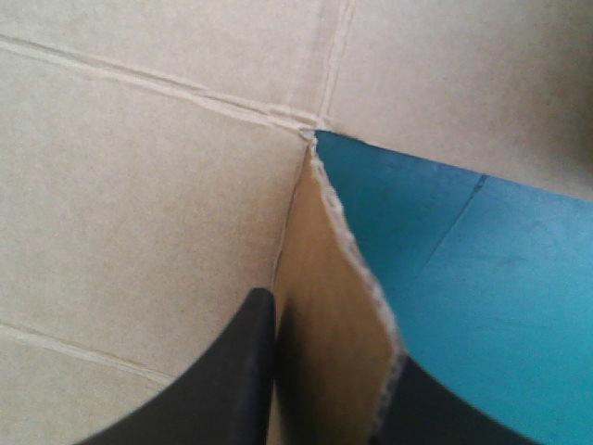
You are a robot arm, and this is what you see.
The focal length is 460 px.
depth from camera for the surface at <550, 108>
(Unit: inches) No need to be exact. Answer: The camera is 5 in from the surface at <550, 108>.
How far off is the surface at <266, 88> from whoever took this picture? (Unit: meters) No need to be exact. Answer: It's roughly 0.14 m from the lens.
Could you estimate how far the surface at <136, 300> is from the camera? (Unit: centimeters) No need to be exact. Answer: It's about 16 cm away.
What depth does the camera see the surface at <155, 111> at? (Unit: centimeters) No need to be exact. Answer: It's 14 cm away.
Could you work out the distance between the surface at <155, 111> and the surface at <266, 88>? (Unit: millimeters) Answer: Roughly 36 mm in a straight line.
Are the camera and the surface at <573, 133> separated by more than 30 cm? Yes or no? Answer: No
